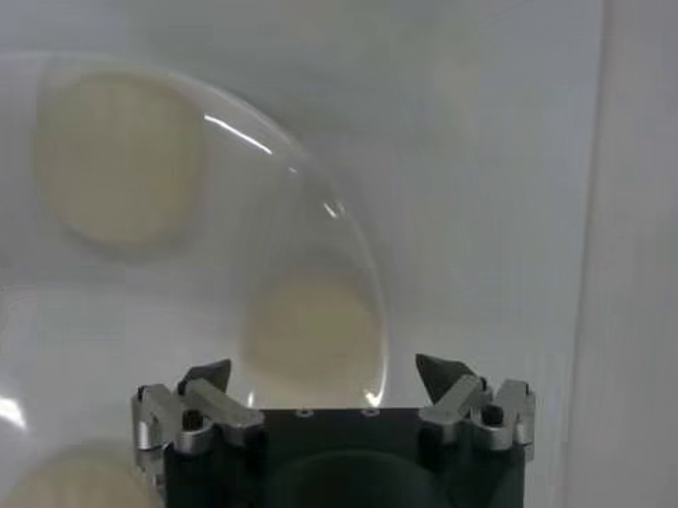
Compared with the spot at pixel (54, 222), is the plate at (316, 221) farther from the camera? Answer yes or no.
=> Yes.
